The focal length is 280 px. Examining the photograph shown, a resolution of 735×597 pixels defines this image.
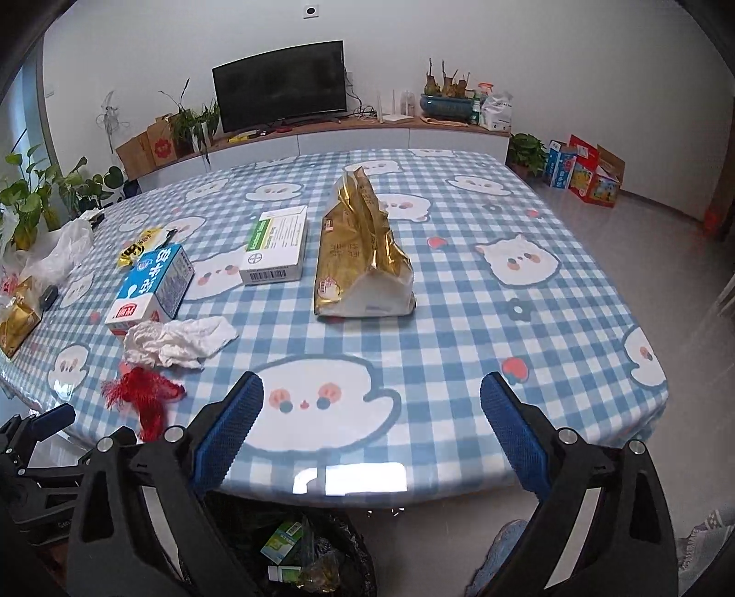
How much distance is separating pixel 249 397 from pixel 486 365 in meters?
0.169

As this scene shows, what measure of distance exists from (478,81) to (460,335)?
170.0cm

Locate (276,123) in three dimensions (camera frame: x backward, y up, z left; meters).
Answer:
(-1.305, 0.991, 0.553)

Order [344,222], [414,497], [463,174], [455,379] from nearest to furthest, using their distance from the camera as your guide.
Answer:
[414,497]
[455,379]
[344,222]
[463,174]

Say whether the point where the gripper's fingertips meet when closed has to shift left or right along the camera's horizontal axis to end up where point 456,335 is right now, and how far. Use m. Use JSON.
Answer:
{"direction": "right", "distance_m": 0.064}

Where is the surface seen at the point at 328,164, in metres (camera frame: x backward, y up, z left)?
(-0.498, 0.259, 0.090)

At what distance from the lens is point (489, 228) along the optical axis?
33.0cm

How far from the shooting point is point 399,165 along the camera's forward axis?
1.582ft

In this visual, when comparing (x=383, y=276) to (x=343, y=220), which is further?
(x=343, y=220)

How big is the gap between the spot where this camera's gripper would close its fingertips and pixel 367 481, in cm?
7.6

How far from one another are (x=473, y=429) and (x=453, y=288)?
0.438 ft

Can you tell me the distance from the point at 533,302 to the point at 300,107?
154.1 centimetres

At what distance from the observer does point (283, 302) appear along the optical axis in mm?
250

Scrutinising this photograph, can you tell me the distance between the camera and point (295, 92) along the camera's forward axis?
45.82 inches

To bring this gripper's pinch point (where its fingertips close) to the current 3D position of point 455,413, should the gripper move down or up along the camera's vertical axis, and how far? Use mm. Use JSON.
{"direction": "down", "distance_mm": 41}

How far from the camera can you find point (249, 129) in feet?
4.273

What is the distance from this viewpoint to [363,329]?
0.227 metres

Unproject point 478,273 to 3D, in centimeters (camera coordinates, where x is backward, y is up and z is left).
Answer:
(-27.2, 2.6, -10.5)

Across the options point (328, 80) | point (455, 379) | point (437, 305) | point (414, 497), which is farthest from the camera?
point (328, 80)

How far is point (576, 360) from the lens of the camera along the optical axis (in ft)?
0.640

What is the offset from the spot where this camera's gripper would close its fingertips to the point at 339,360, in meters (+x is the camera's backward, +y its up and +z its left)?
(-0.078, -0.010, 0.027)

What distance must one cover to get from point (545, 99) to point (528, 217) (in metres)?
1.708

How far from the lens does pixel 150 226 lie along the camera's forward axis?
389 millimetres

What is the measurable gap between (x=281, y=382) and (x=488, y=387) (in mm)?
149

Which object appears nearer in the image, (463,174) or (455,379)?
(455,379)

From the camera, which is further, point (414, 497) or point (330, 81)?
point (330, 81)

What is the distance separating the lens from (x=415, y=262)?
284 millimetres
